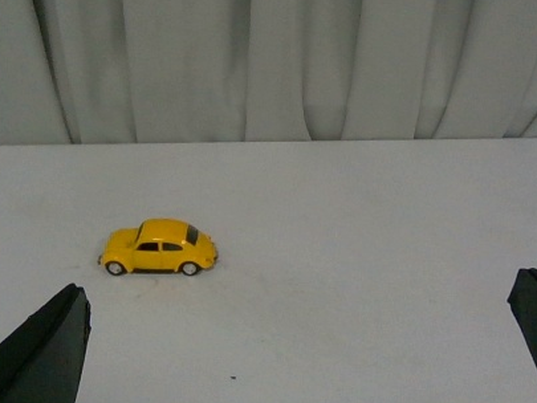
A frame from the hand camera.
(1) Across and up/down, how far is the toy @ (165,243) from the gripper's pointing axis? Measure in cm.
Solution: left: 7.0 cm, down: 21.5 cm
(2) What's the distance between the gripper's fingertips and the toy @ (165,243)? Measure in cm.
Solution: 36.6 cm
